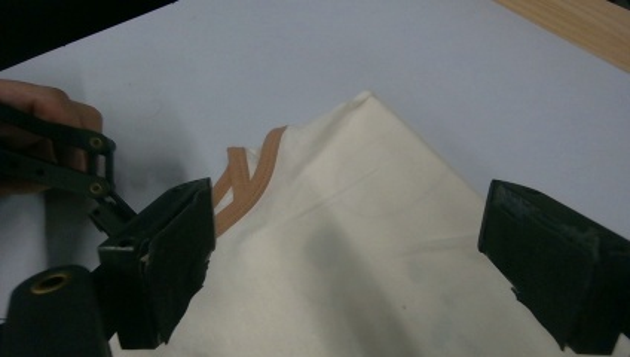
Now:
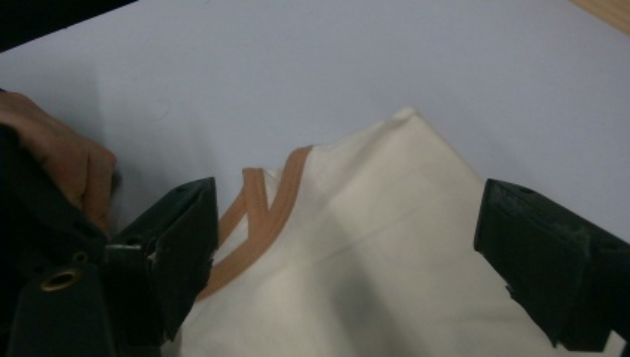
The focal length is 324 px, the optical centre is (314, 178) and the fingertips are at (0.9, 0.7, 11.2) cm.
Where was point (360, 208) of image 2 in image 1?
[328, 173]
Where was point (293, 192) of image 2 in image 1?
[271, 163]
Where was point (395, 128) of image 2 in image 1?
[355, 108]
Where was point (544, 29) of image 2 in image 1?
[481, 26]
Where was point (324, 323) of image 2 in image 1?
[299, 265]
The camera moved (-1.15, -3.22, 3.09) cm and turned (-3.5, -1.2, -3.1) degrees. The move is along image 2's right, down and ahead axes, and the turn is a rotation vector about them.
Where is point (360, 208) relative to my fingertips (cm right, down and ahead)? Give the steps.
Match in image 1: (328, 173)
Lens distortion: small
Without the rotation = (328, 173) rotated by (3.5, 1.2, 3.1) degrees = (336, 154)
Disparity in y = 154 − 208 = -54 px
Pixels from centre = 154 − 178 = -24 px
Depth = (focal length × move down − pixels from centre × move ahead) / disparity = (324 × (-3.22) − (-24) × 3.09) / (-54) = (-1043.28 − (-74.16)) / (-54) = -969.12 / (-54) = 17.9 cm
Right of the camera = (x − centre x) × depth / focal length = (360 − 314) × 17.9 / 324 = 2.5 cm
Down from the camera = (y − centre y) × depth / focal length = (208 − 178) × 17.9 / 324 = 1.7 cm
Offset = (right, down, depth) − fingertips = (2.5, 1.7, 17.9) − (0.9, 0.7, 11.2) = (1.6, 1.0, 6.7) cm
Between the fingers? no
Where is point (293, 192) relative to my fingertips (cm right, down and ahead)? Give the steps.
Match in image 1: (271, 163)
Lens distortion: small
Without the rotation = (271, 163) rotated by (3.5, 1.2, 3.1) degrees = (279, 141)
Disparity in y = 141 − 192 = -51 px
Pixels from centre = 141 − 178 = -37 px
Depth = (focal length × move down − pixels from centre × move ahead) / disparity = (324 × (-3.22) − (-37) × 3.09) / (-51) = (-1043.28 − (-114.33)) / (-51) = -928.95 / (-51) = 18.2 cm
Right of the camera = (x − centre x) × depth / focal length = (293 − 314) × 18.2 / 324 = -1.2 cm
Down from the camera = (y − centre y) × depth / focal length = (192 − 178) × 18.2 / 324 = 0.8 cm
Offset = (right, down, depth) − fingertips = (-1.2, 0.8, 18.2) − (0.9, 0.7, 11.2) = (-2.1, 0.1, 7.0) cm
Between the fingers? no
